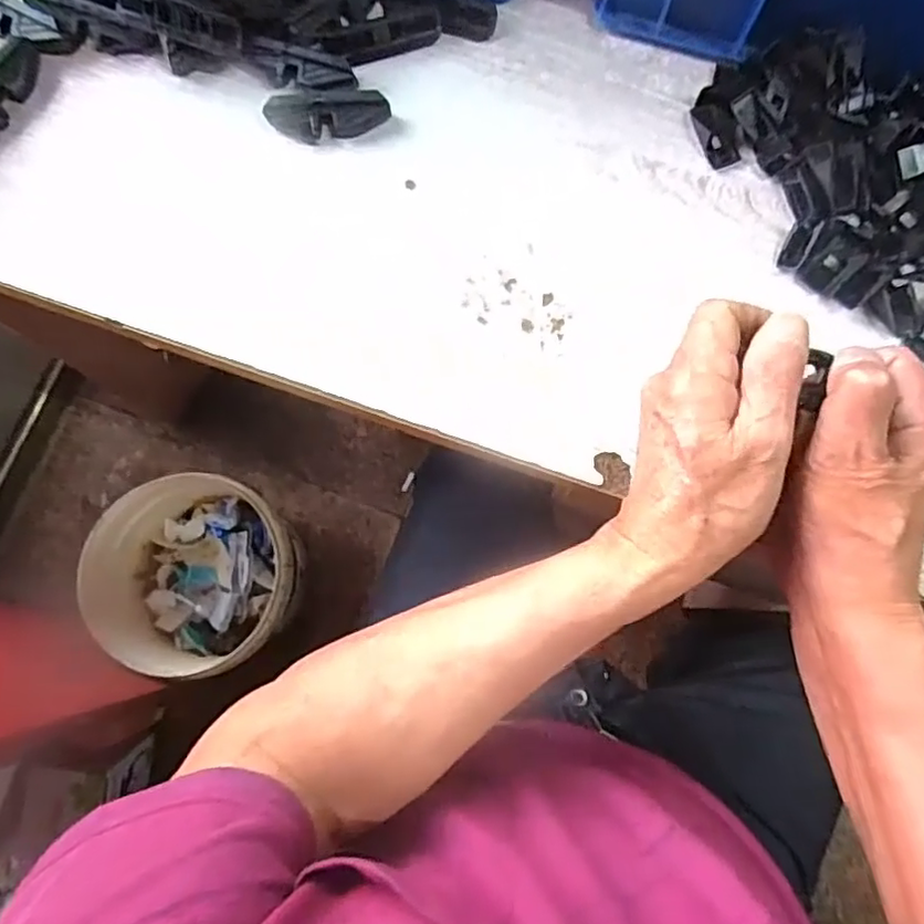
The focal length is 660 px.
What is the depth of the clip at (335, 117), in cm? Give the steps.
Edge pixels: (265, 117), (391, 114)
True size: about 7.5 cm
Apparent size = sqrt((391 - 265)^2 + (117 - 114)^2) = 126 px
Distance from the camera = focal length * true size / apparent size = 660 * 7.5 / 126 = 39.3 cm
